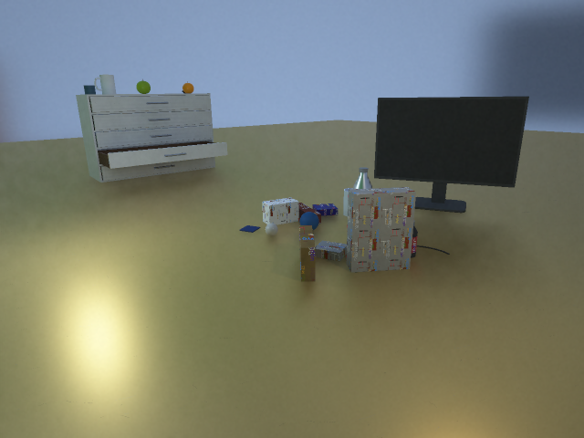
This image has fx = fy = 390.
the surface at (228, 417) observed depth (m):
0.58
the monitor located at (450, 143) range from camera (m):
1.57
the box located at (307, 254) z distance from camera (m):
0.97
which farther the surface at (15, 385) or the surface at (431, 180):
surface at (431, 180)
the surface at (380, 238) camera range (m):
1.02
